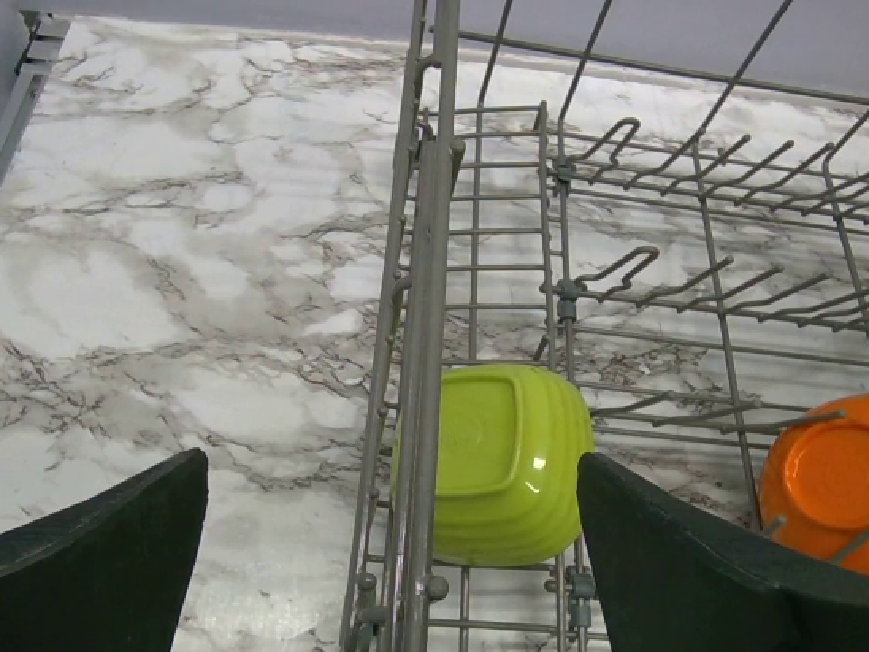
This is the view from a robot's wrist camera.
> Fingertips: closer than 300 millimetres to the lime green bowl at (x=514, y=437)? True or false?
True.
